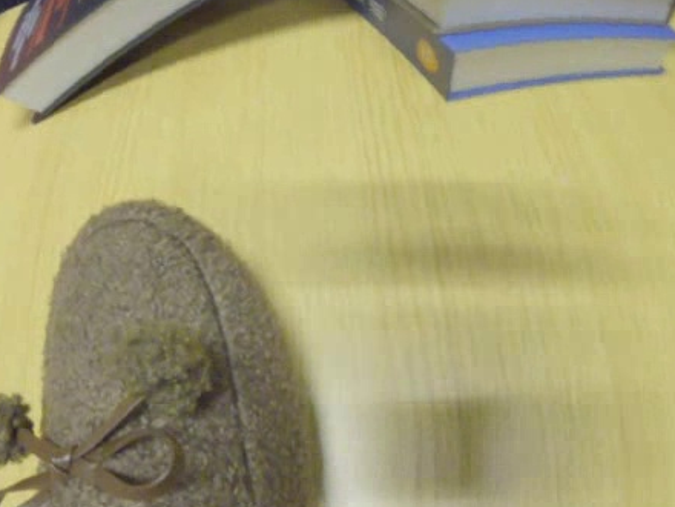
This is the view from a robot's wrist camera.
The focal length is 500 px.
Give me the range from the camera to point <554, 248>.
0.207 m
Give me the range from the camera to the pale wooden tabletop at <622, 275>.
0.200 m
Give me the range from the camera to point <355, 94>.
0.258 m
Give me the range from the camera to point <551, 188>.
0.224 m
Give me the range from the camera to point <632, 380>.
0.175 m
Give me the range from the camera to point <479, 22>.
0.211 m
